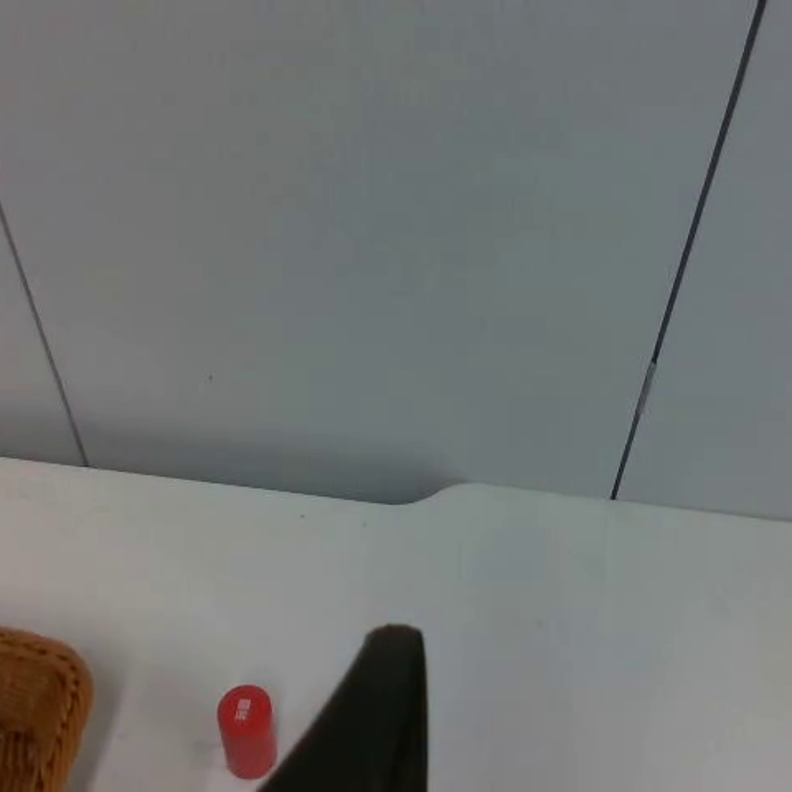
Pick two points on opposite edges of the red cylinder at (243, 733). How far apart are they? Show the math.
Actual size ≈ 2.9 cm
Opposite edges: (221, 737), (275, 728)
Apparent size = √((275 - 221)² + (737 - 728)²) = 55 px
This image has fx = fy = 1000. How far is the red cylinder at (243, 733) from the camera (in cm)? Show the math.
Depth = focal length · actual size / apparent size = 1000 · 2.9 / 55 = 52.7 cm
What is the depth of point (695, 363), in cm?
63.4
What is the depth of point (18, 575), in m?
0.673
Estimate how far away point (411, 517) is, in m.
0.728
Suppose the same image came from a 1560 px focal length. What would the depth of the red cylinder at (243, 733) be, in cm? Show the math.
Depth = focal length · actual size / apparent size = 1560 · 2.9 / 55 = 82.3 cm
